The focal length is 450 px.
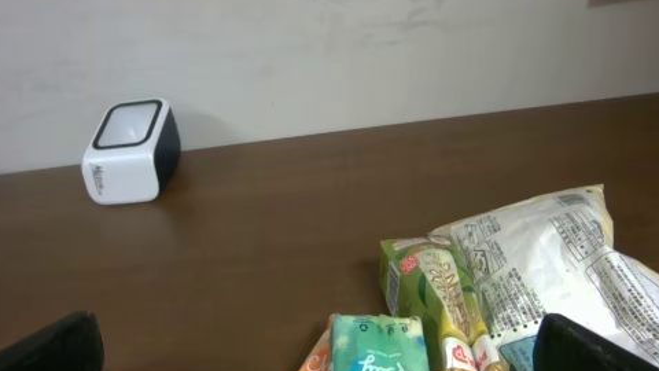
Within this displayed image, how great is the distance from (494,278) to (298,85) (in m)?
0.40

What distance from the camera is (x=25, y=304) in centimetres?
38.5

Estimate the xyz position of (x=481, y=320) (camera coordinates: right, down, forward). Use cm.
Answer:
(8.3, 7.4, 24.7)

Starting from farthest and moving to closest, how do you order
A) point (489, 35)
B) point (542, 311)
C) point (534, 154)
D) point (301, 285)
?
1. point (489, 35)
2. point (534, 154)
3. point (301, 285)
4. point (542, 311)

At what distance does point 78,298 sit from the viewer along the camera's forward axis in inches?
15.12

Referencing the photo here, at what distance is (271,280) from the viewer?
0.38 metres

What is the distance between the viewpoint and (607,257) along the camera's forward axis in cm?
25.9

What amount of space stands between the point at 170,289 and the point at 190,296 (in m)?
0.02

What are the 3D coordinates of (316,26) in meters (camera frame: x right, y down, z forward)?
(-0.017, -0.205, 0.568)

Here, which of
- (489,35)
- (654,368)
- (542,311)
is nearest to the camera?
(654,368)

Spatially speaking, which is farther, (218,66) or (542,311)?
(218,66)

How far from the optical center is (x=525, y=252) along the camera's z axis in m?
0.29

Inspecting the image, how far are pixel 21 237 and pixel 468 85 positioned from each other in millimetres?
582

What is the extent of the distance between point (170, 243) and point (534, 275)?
328mm

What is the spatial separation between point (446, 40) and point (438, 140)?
5.20 inches

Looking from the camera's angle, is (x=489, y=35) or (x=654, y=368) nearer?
(x=654, y=368)

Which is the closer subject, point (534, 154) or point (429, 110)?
point (534, 154)

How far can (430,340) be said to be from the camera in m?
0.24

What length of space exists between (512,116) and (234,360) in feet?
1.58

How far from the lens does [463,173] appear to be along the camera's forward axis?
0.49m

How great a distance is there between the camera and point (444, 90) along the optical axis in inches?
24.01

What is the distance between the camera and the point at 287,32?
570 millimetres

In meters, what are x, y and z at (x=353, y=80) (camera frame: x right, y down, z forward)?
(0.032, -0.143, 0.602)
